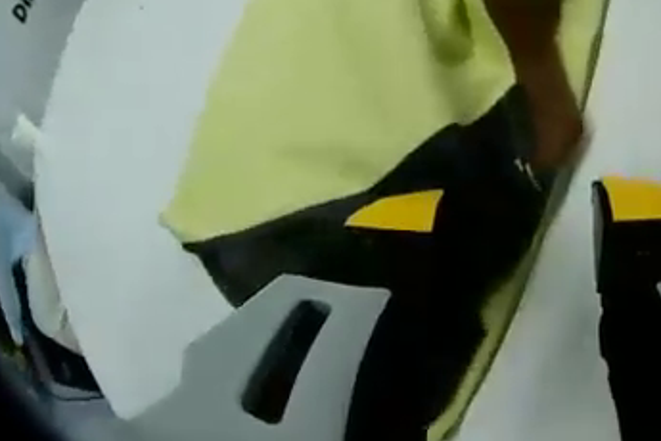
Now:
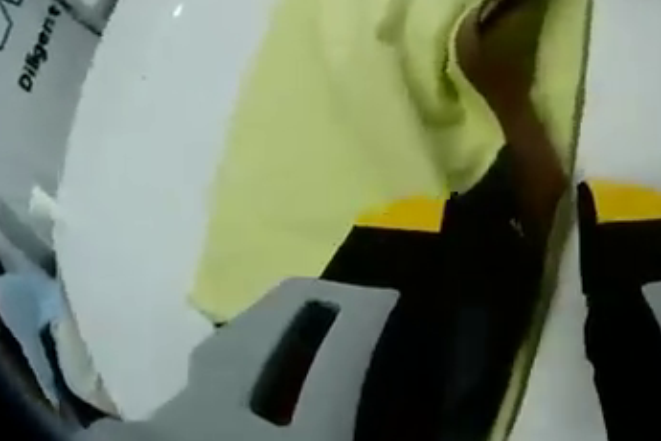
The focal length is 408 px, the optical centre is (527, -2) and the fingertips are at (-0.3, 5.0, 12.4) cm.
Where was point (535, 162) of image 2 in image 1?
[550, 108]
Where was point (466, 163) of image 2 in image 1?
[472, 97]
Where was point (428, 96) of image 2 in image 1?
[440, 26]
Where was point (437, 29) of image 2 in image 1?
out of view
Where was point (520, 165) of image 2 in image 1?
[537, 109]
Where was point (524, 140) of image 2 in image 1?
[535, 86]
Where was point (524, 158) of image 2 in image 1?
[540, 101]
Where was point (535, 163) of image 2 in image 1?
[550, 110]
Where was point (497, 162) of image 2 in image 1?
[504, 99]
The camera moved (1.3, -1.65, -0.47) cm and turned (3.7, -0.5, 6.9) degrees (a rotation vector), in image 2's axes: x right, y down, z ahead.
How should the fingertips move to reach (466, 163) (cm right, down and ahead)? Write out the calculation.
Match in image 1: (472, 97)
Lens distortion: too large to triangulate
Estimated depth ≈ 15.3 cm
Right of the camera ≈ -2.4 cm
Down from the camera ≈ 6.6 cm
Offset = (right, down, depth) - fingertips = (-2.4, 6.6, 15.3) - (-0.3, 5.0, 12.4) = (-2.1, 1.6, 2.9) cm
Between the fingers? no
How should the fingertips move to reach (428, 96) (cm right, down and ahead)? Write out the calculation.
Match in image 1: (440, 26)
Lens distortion: too large to triangulate
Estimated depth ≈ 17.4 cm
Right of the camera ≈ -4.4 cm
Down from the camera ≈ 4.4 cm
Offset = (right, down, depth) - fingertips = (-4.4, 4.4, 17.4) - (-0.3, 5.0, 12.4) = (-4.1, -0.6, 5.0) cm
Between the fingers? no
